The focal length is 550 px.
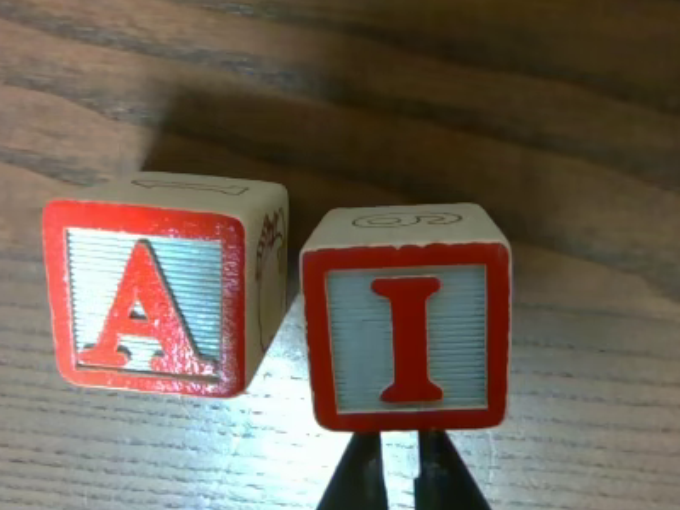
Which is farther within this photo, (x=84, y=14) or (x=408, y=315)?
(x=84, y=14)

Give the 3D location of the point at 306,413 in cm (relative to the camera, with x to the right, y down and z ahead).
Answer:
(-0.7, 3.4, 11.9)

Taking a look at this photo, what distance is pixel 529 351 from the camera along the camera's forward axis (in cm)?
10.9

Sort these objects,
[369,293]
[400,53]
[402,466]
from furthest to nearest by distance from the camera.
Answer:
[402,466] → [400,53] → [369,293]

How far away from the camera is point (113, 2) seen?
101 millimetres

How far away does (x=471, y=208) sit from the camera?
99mm

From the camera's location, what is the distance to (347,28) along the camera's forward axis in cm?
9.8

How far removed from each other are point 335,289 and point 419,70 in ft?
0.149

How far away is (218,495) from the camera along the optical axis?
0.413 feet

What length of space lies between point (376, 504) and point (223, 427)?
0.196 ft

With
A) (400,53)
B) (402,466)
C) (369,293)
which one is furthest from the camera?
(402,466)

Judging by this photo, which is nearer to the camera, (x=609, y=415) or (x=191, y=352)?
(x=191, y=352)

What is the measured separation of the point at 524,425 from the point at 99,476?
95mm

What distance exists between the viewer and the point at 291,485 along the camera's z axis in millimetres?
123

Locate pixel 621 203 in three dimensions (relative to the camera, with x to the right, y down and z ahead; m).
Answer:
(0.053, -0.010, 0.100)

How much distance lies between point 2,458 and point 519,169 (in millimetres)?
129

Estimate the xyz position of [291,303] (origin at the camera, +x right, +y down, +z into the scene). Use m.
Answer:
(-0.009, 0.010, 0.112)

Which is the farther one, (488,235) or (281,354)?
(281,354)

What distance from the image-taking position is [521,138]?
99mm

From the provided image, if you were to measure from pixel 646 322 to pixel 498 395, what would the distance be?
46 millimetres

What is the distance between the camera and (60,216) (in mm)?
80

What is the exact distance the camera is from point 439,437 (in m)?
0.082

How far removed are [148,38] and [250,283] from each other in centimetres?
5.2
